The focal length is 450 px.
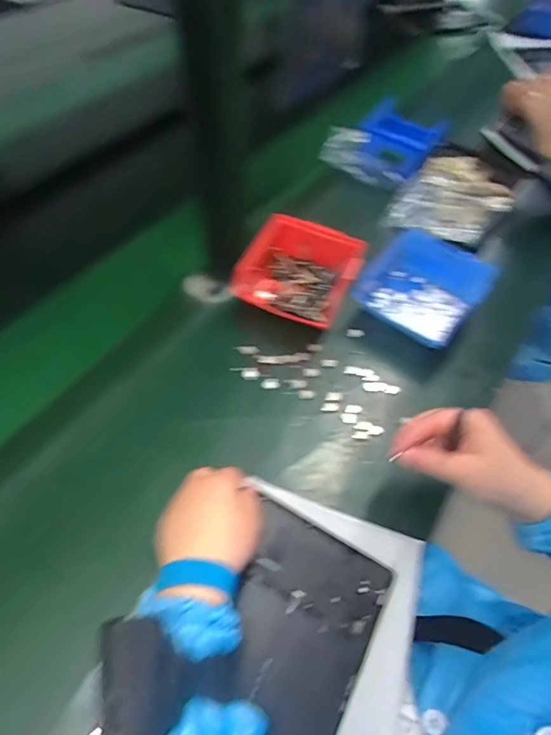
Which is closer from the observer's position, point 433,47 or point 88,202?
point 88,202

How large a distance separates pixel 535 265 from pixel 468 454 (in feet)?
1.555

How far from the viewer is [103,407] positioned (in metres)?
0.486

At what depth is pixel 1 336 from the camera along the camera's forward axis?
0.816 m

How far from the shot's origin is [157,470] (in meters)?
0.494

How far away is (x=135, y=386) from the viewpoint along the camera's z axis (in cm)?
49.1

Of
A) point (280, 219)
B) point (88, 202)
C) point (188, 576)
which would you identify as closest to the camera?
point (188, 576)

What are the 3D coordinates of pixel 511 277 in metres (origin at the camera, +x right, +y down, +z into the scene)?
(0.382, -0.146, 0.726)

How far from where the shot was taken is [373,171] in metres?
0.678

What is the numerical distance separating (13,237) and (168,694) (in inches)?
30.54

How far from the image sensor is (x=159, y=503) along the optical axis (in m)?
0.490

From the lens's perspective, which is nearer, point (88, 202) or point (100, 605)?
point (100, 605)

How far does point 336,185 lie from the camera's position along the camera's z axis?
2.404 ft

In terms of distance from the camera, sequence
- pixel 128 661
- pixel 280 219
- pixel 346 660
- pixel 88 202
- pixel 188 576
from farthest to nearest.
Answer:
pixel 88 202 → pixel 280 219 → pixel 346 660 → pixel 188 576 → pixel 128 661

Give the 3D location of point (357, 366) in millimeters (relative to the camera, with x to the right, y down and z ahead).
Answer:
(95, -1, 522)

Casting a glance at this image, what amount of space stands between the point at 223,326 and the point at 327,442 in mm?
177

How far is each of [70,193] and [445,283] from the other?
0.612 meters

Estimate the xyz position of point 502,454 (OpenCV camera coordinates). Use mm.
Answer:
(177, 68, 350)

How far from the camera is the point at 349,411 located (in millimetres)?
488

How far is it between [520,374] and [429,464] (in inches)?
23.01

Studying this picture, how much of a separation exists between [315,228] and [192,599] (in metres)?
0.434

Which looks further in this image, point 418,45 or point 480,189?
point 418,45

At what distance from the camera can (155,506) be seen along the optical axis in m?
0.489
